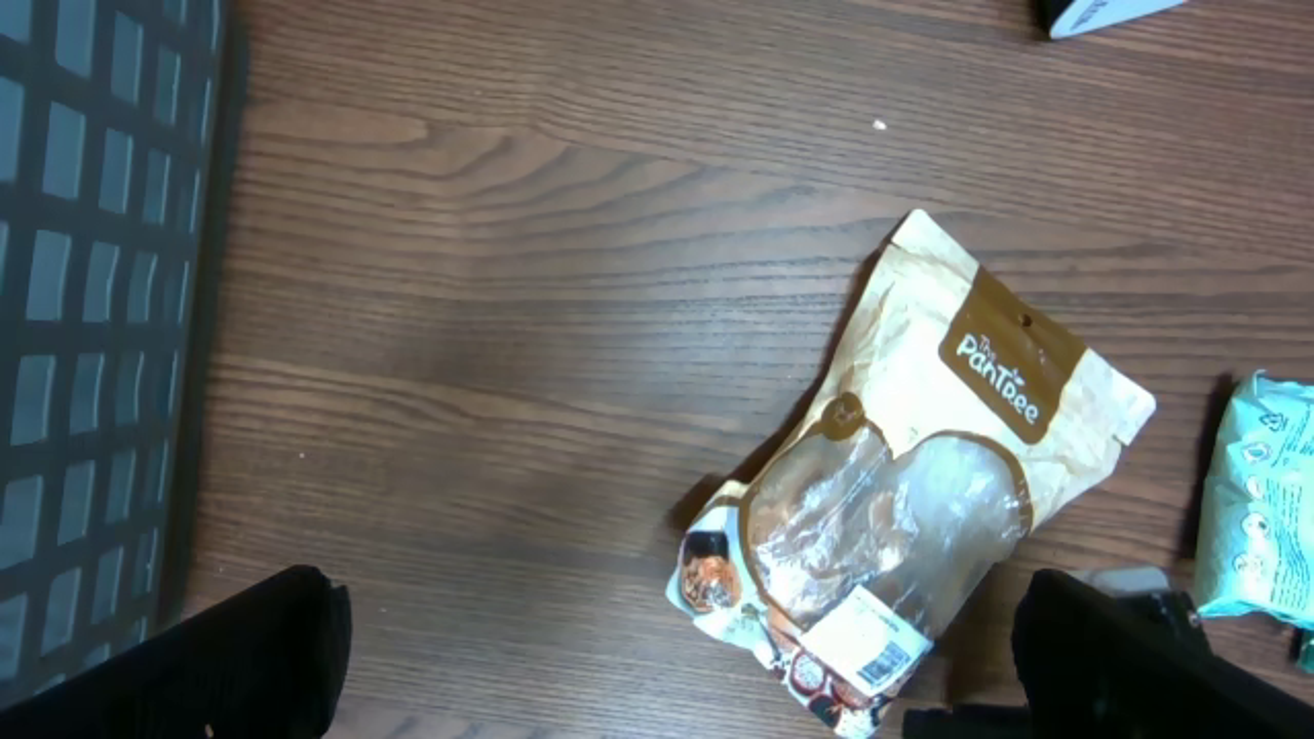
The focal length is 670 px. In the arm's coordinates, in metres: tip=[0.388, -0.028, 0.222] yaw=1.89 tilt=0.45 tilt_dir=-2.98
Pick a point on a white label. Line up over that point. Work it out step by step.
White label: pixel (869, 645)
Where the gripper would land: (626, 435)
Error right in the picture ≈ 0.113 m
Error up in the picture ≈ -0.095 m
Picture right, in the arm's axes = (cos(yaw), sin(yaw)) = (cos(1.89), sin(1.89)) = (-0.314, 0.949)
Picture up, in the arm's axes = (-sin(yaw), cos(yaw)) = (-0.949, -0.314)
Move = error right × picture right + error up × picture up = 0.113 × (-0.314, 0.949) + (-0.095) × (-0.949, -0.314) = (0.055, 0.137) m
Target = tip + move = (0.388, -0.028) + (0.055, 0.137) = (0.443, 0.109) m
Length of the move = √(0.055² + 0.137²) = 0.148 m
Lined up before the move (within 0.02 m)? 0.148 ≥ 0.02, so no
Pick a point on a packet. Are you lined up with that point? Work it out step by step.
Packet: pixel (974, 417)
Where the gripper would land: (626, 435)
Error right in the picture ≈ 0.161 m
Error up in the picture ≈ 0.011 m
Picture right, in the arm's axes = (cos(yaw), sin(yaw)) = (cos(1.89), sin(1.89)) = (-0.314, 0.949)
Picture up, in the arm's axes = (-sin(yaw), cos(yaw)) = (-0.949, -0.314)
Move = error right × picture right + error up × picture up = 0.161 × (-0.314, 0.949) + 0.011 × (-0.949, -0.314) = (-0.061, 0.149) m
Target = tip + move = (0.388, -0.028) + (-0.061, 0.149) = (0.327, 0.121) m
Length of the move = √((-0.061)² + 0.149²) = 0.161 m
Lined up (within 0.02 m)? 0.161 ≥ 0.02, so no
